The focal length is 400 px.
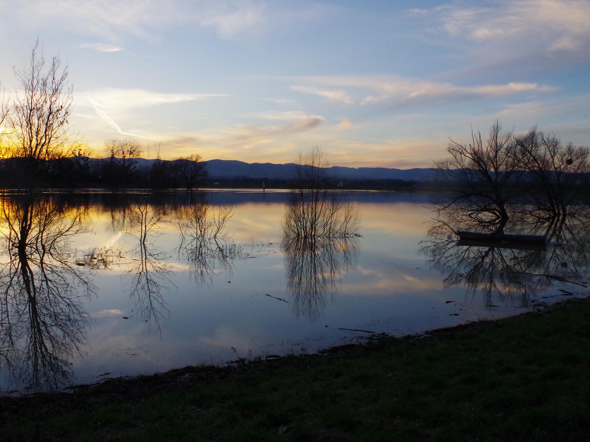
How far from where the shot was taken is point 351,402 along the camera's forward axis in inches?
191

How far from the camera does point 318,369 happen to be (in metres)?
6.33

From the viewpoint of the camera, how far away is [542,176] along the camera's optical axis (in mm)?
37763

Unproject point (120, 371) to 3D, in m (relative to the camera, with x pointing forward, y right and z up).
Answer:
(6.83, -2.92, -2.53)

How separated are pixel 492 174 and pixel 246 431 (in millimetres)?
31942

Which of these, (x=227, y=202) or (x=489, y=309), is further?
(x=227, y=202)

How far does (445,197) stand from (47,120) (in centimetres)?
5021

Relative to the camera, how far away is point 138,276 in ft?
45.0

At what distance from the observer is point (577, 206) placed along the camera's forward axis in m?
44.8

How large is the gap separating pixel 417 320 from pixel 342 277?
4.58 meters

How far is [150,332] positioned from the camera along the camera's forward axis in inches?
346

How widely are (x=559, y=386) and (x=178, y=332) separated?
275 inches

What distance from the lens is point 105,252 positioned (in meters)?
18.0

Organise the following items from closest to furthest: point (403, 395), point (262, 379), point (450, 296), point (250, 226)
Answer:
point (403, 395)
point (262, 379)
point (450, 296)
point (250, 226)

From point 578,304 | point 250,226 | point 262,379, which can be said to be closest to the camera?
point 262,379

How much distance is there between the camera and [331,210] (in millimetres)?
24858

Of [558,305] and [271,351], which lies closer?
[271,351]

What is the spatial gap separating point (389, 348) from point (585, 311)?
15.5 feet

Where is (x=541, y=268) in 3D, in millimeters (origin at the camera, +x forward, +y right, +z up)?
(15773, 9807, -1899)

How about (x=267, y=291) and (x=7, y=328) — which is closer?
(x=7, y=328)

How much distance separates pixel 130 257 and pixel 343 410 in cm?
1451

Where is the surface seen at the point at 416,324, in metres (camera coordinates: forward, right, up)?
(9.18, 2.80, -2.38)

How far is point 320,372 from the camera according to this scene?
20.2 feet
